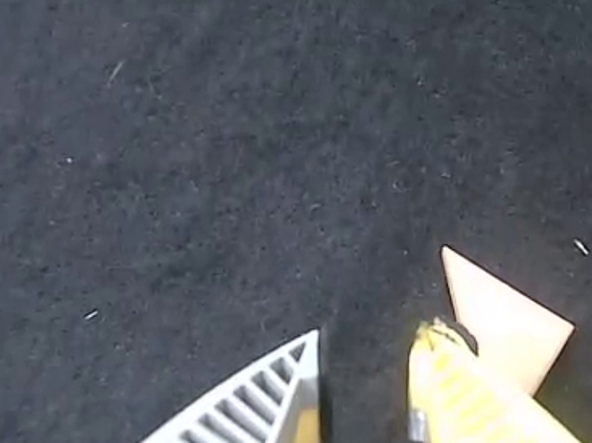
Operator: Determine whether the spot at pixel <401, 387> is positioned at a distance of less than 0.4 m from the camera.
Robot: Yes.
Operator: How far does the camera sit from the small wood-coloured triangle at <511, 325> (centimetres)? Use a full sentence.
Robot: The small wood-coloured triangle at <511, 325> has a depth from the camera of 16.0 cm.
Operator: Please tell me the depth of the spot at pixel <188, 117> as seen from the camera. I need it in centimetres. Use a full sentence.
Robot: The distance from the camera to the spot at pixel <188, 117> is 20.2 cm.
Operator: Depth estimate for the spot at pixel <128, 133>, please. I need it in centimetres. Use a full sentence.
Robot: The spot at pixel <128, 133> sits 20.2 cm from the camera.
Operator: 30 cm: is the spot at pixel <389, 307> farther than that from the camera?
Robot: No.
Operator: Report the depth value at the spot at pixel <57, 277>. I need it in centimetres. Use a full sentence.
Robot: The spot at pixel <57, 277> has a depth from the camera of 18.6 cm.
